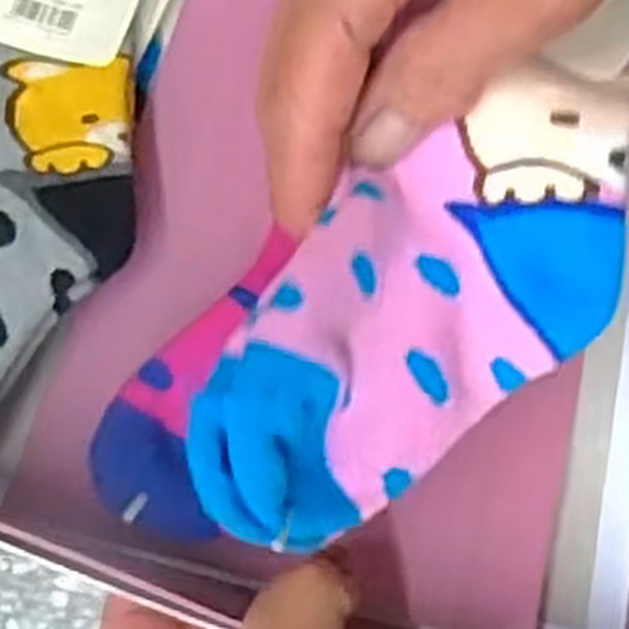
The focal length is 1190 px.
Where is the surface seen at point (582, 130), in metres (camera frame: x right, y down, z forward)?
(0.063, -0.044, 0.282)

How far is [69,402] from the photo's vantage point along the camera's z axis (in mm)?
354

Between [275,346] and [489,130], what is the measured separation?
7.8cm

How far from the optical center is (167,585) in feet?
0.986

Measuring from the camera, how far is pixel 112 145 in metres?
0.373

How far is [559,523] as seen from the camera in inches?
14.42

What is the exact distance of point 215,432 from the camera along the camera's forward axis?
255 millimetres

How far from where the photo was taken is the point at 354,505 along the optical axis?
27.1cm

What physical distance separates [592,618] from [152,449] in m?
0.139

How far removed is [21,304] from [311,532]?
0.413 feet

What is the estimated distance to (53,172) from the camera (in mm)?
365

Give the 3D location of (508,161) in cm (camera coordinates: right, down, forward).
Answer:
(4.6, -3.7, 28.6)

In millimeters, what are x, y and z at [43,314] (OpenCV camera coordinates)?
(-79, 0, 342)

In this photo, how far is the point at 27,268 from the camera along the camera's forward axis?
0.348m

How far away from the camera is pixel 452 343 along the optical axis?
28.9 centimetres

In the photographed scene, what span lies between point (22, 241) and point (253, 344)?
0.407ft

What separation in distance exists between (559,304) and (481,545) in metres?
0.105
